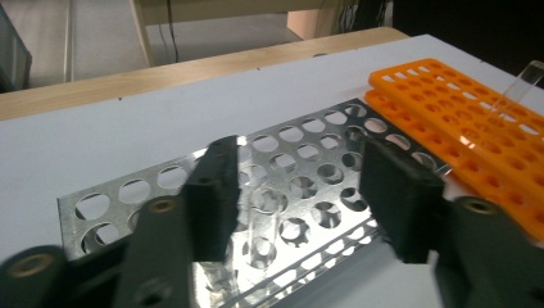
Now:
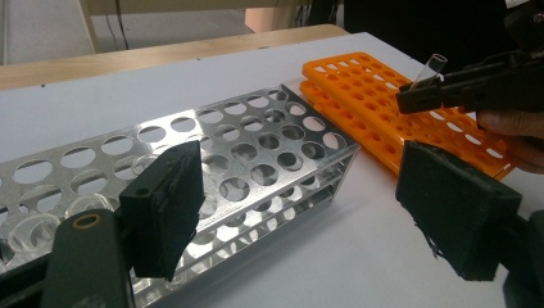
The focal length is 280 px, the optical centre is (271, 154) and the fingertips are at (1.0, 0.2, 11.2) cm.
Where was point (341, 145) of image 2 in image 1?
[431, 167]
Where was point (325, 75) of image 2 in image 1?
[394, 85]
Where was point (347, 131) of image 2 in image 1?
[427, 148]
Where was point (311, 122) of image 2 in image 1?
[394, 141]
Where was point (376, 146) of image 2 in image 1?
[456, 163]
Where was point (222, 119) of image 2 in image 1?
[303, 138]
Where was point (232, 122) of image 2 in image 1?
[314, 141]
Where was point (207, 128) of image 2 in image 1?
[289, 148]
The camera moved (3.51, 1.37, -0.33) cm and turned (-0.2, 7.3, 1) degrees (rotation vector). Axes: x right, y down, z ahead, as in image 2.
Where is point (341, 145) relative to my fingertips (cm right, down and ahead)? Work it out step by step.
In image 1: (431, 167)
Lens distortion: small
With the camera's turn undone = (431, 167) rotated by (0.2, -7.3, -1) degrees = (387, 163)
Shift in x = 387 - 341 = 46 px
Pixels from centre = 387 - 271 = 116 px
Depth = (focal length · move right - pixels from centre · move ahead) / shift = (280 · 3.51 - 116 · (-0.33)) / 46 = (982.8 - (-38.28)) / 46 = 1021.08 / 46 = 22.2 cm
Right of the camera = (x - centre x) · depth / focal length = (341 - 271) · 22.2 / 280 = 5.5 cm
Down from the camera = (y - centre y) · depth / focal length = (145 - 154) · 22.2 / 280 = -0.7 cm
Offset = (right, down, depth) - fingertips = (5.5, -0.7, 22.2) - (1.0, 0.2, 11.2) = (4.5, -0.9, 11.0) cm
Is that point where the fingertips would close? no
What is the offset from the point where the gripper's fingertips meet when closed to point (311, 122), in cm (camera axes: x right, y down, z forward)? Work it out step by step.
In image 1: (394, 141)
Lens distortion: small
With the camera's turn undone = (394, 141) rotated by (0.2, -7.3, -1) degrees = (353, 139)
Shift in x = 353 - 311 = 42 px
Pixels from centre = 353 - 271 = 82 px
Depth = (focal length · move right - pixels from centre · move ahead) / shift = (280 · 3.51 - 82 · (-0.33)) / 42 = (982.8 - (-27.06)) / 42 = 1009.86 / 42 = 24.0 cm
Right of the camera = (x - centre x) · depth / focal length = (311 - 271) · 24.0 / 280 = 3.4 cm
Down from the camera = (y - centre y) · depth / focal length = (122 - 154) · 24.0 / 280 = -2.7 cm
Offset = (right, down, depth) - fingertips = (3.4, -2.7, 24.0) - (1.0, 0.2, 11.2) = (2.4, -2.9, 12.8) cm
Is that point where the fingertips would close? no
